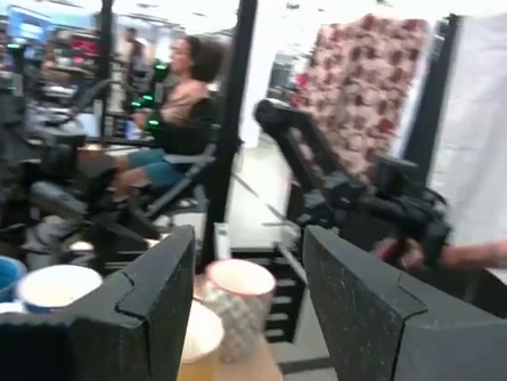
What translation, sideways and vertical only, points the jaws at the mug at x=57, y=284?
=> Move 18.5 cm left and 18.3 cm down.
Depth of the mug at x=57, y=284 from the viewer?
=> 39.0 cm from the camera.
